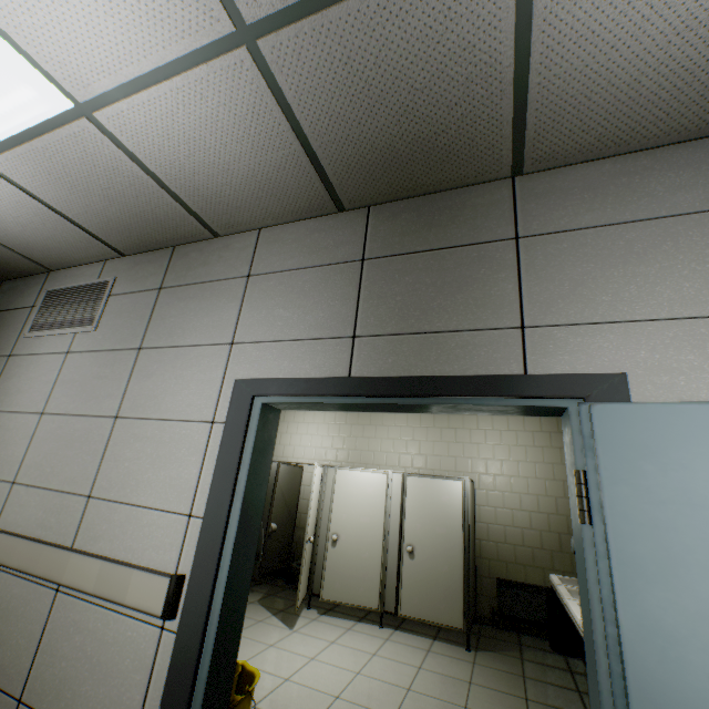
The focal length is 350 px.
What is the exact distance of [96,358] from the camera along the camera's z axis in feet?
8.66

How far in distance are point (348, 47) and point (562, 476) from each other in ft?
20.0

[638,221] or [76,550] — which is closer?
[638,221]

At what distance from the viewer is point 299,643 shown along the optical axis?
12.9 ft

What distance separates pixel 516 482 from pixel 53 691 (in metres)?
5.71

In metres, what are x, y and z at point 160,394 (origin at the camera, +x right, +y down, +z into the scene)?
(-1.24, 0.26, 2.26)

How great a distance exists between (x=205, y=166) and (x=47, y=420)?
2160 mm

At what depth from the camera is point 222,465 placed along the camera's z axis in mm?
1870

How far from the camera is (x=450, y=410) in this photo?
5.52 feet

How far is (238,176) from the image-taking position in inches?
81.2

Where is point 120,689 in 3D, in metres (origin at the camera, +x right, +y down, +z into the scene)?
(-1.09, 1.56, 1.65)

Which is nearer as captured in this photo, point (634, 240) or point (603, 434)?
point (603, 434)

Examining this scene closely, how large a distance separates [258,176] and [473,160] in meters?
1.19

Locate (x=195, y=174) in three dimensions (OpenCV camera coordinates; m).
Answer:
(-0.93, -1.06, 2.08)

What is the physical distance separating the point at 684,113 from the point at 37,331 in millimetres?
4490

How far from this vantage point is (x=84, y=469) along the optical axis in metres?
2.26

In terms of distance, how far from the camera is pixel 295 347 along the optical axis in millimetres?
2008

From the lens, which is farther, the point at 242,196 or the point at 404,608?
the point at 404,608

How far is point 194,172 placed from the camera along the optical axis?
2.06m

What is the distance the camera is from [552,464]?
5.62 meters

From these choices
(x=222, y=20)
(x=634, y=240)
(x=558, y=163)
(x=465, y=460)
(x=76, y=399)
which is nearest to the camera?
(x=222, y=20)

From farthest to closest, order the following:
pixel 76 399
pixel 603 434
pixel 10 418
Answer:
pixel 10 418 > pixel 76 399 > pixel 603 434

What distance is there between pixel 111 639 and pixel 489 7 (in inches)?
125
